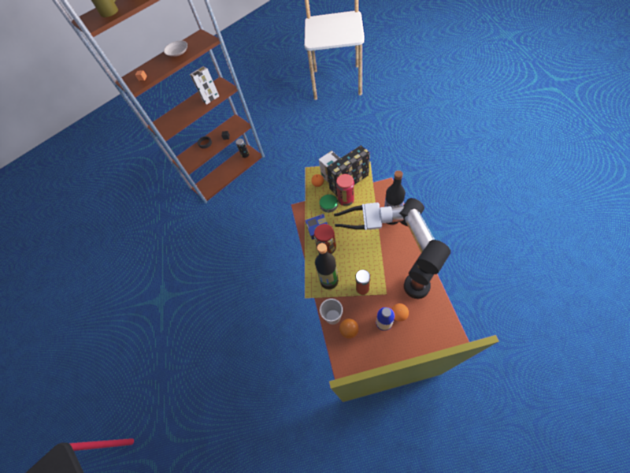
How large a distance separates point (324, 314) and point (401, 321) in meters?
0.285

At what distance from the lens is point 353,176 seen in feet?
4.952

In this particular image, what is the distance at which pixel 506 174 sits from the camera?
221.9 cm

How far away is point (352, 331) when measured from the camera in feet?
3.881

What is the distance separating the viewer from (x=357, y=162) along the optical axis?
56.97 inches

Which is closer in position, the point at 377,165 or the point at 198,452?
the point at 198,452

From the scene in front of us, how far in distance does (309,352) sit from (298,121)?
183.9cm

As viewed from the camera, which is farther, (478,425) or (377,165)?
(377,165)

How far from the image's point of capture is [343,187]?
1395 mm

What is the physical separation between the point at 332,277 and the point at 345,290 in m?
0.123

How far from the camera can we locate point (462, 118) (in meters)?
2.514

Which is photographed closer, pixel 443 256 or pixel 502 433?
pixel 443 256

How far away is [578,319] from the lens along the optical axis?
172.6 centimetres

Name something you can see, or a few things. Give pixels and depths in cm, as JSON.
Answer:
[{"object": "can", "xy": [328, 203], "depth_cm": 149.5}, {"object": "jar", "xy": [345, 190], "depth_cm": 140.9}, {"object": "bottle", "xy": [326, 268], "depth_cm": 116.1}, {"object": "box", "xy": [350, 167], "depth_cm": 144.4}]

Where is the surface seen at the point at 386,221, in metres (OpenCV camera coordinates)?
(0.272, -0.059, 1.252)

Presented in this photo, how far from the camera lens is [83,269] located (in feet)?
7.385

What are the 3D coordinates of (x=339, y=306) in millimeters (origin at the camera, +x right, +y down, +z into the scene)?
(92, 259, 1217)

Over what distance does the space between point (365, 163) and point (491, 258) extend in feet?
3.398
